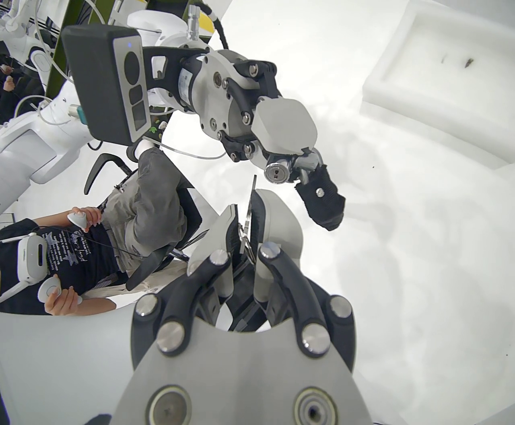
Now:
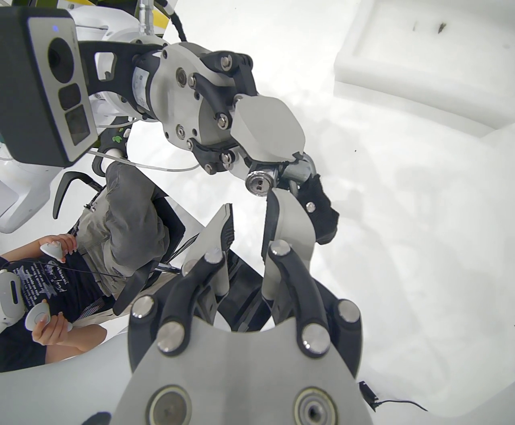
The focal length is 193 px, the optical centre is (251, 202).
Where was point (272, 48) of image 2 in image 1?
[308, 64]
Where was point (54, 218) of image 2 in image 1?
[85, 193]
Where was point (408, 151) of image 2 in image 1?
[424, 173]
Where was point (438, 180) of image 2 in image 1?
[449, 203]
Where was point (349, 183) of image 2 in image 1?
[364, 196]
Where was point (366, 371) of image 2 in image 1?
[359, 379]
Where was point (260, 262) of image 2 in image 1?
hidden
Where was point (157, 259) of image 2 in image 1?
[172, 244]
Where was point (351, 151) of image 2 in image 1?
[370, 166]
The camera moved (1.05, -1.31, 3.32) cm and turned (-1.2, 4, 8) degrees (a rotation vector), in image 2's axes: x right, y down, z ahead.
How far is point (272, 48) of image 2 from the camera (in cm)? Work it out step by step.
In image 1: (308, 64)
Lens distortion: too large to triangulate
Depth: about 36.1 cm
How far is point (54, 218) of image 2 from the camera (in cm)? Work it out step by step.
In image 1: (85, 193)
Lens distortion: too large to triangulate
Depth: about 76.9 cm
